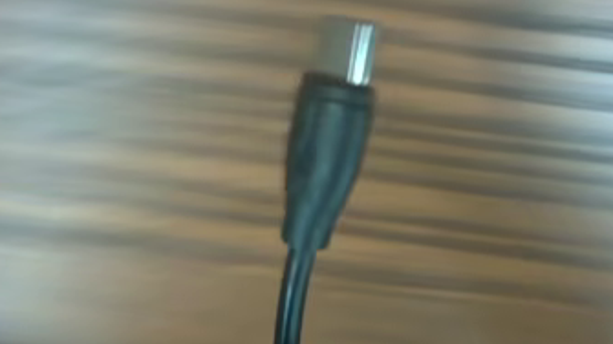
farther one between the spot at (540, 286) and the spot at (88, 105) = spot at (540, 286)
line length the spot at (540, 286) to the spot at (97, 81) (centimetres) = 13
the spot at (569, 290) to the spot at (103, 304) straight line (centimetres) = 15
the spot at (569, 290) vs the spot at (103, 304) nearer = spot at (569, 290)
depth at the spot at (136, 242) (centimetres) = 18
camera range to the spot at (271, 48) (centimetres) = 12
